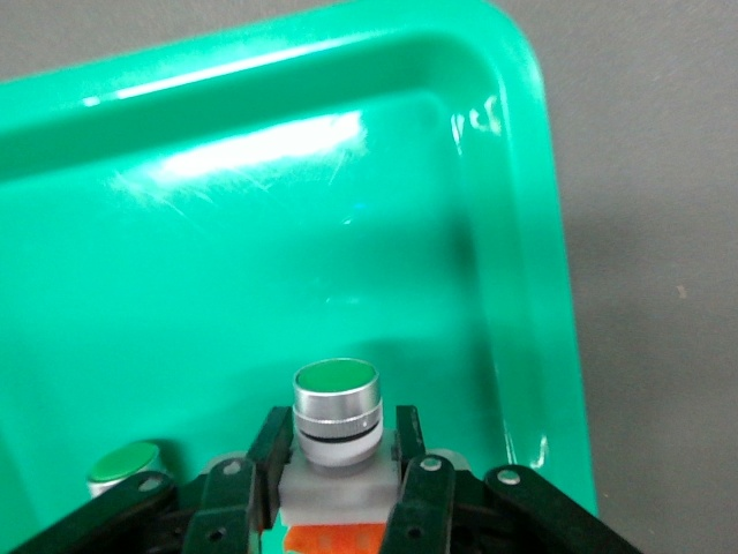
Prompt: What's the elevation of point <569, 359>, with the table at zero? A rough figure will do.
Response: Approx. 0.03 m

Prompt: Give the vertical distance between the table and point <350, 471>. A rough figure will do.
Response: Approx. 0.06 m

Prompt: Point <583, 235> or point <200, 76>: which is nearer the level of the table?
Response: Point <583, 235>

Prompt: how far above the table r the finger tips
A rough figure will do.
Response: Approx. 0.03 m

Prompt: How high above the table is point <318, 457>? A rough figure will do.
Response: Approx. 0.06 m

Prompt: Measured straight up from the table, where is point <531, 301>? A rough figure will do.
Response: Approx. 0.03 m

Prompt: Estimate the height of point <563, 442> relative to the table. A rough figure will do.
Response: Approx. 0.03 m

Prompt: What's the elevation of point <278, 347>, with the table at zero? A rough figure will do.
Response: Approx. 0.00 m

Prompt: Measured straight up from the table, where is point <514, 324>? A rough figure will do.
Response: Approx. 0.02 m

